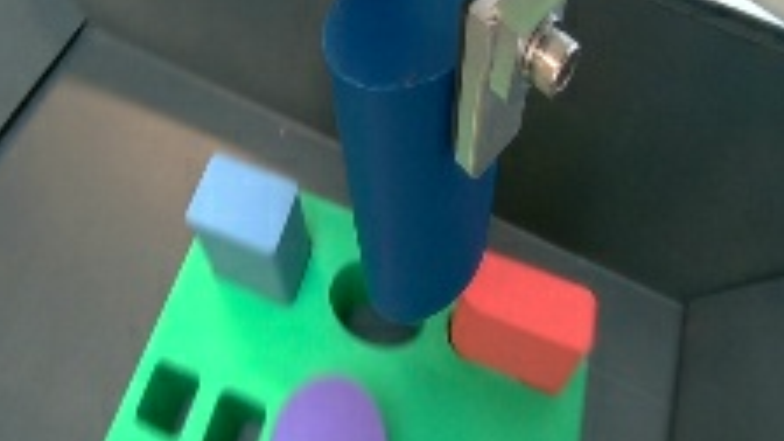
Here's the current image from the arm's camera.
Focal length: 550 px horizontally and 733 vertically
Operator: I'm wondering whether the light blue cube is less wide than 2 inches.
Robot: no
